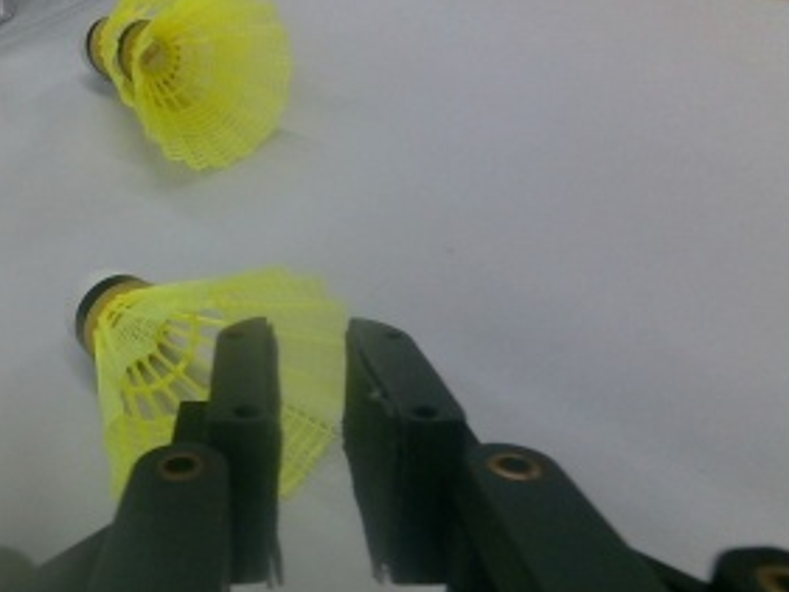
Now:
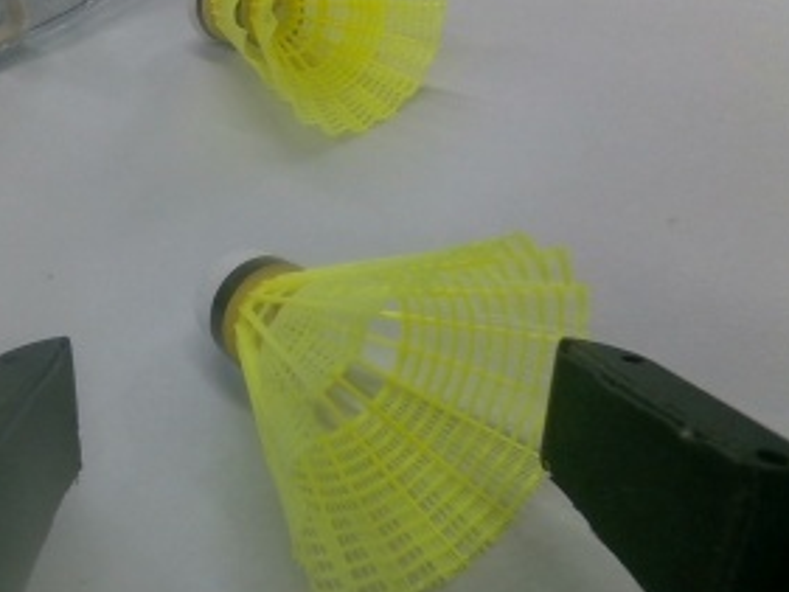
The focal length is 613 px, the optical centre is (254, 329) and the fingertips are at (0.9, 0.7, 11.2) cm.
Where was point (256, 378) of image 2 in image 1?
[101, 373]
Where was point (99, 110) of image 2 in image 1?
out of view
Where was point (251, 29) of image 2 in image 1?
[129, 73]
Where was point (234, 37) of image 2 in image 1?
[116, 79]
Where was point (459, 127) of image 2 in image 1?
[303, 166]
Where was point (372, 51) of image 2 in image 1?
[235, 97]
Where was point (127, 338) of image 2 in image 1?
[9, 342]
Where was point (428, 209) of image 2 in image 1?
[269, 235]
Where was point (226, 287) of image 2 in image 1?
[87, 300]
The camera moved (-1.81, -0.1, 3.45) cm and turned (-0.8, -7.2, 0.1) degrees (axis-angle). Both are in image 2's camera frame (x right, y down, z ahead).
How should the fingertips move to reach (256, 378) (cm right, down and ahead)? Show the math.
Match in image 1: (101, 373)
Lens distortion: small
With the camera's turn undone = (101, 373) rotated by (0.8, 7.2, -0.1) degrees = (181, 364)
Parallax in x = 181 - 256 = -75 px
Pixels from centre = 181 - 254 = -73 px
Depth = (focal length * move right - pixels from centre * move ahead) / parallax = (613 * (-1.81) - (-73) * 3.45) / (-75) = (-1109.53 - (-251.85)) / (-75) = -857.68 / (-75) = 11.4 cm
Right of the camera = (x - centre x) * depth / focal length = (256 - 254) * 11.4 / 613 = 0.0 cm
Down from the camera = (y - centre y) * depth / focal length = (378 - 329) * 11.4 / 613 = 0.9 cm
Offset = (right, down, depth) - fingertips = (0.0, 0.9, 11.4) - (0.9, 0.7, 11.2) = (-0.9, 0.2, 0.2) cm
Between the fingers? yes
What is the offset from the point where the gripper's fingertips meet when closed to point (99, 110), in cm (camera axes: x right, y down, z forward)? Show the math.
Match in image 1: out of view, so can't triangulate
Depth ~ 24.6 cm
Right of the camera = (x - centre x) * depth / focal length = (99 - 254) * 24.6 / 613 = -6.2 cm
Down from the camera = (y - centre y) * depth / focal length = (110 - 329) * 24.6 / 613 = -8.8 cm
Offset = (right, down, depth) - fingertips = (-6.2, -8.8, 24.6) - (0.9, 0.7, 11.2) = (-7.1, -9.5, 13.4) cm
Between the fingers? no
